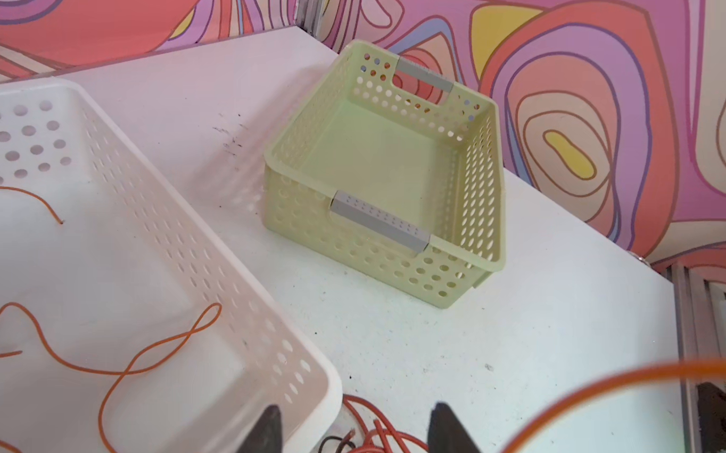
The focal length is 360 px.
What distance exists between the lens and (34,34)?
1.234ft

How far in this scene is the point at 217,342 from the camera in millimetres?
257

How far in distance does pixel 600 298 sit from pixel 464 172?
0.701 ft

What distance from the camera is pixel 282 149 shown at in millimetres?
311

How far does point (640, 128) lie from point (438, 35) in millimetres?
317

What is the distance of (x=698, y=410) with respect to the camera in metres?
0.365

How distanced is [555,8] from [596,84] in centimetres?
11.0

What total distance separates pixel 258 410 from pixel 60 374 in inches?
4.79

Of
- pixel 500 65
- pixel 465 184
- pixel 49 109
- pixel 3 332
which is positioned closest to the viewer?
pixel 3 332

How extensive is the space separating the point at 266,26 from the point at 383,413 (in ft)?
2.055

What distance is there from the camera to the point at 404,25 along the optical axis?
23.91 inches

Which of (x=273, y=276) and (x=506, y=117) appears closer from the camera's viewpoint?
(x=273, y=276)

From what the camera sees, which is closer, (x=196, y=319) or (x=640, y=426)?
(x=196, y=319)

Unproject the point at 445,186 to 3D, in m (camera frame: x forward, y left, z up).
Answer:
(0.469, -0.108, 0.049)

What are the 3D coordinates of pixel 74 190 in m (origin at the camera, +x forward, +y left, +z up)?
(0.293, 0.241, 0.028)

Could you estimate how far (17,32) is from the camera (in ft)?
1.196

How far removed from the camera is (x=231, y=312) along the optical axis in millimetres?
238

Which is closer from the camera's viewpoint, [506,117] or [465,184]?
[465,184]

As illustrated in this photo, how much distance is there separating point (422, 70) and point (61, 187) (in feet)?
1.364

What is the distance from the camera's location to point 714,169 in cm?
47.1

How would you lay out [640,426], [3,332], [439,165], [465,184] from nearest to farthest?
[3,332]
[640,426]
[465,184]
[439,165]

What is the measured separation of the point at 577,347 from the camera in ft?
1.220

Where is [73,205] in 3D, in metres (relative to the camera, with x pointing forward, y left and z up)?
(0.284, 0.234, 0.016)
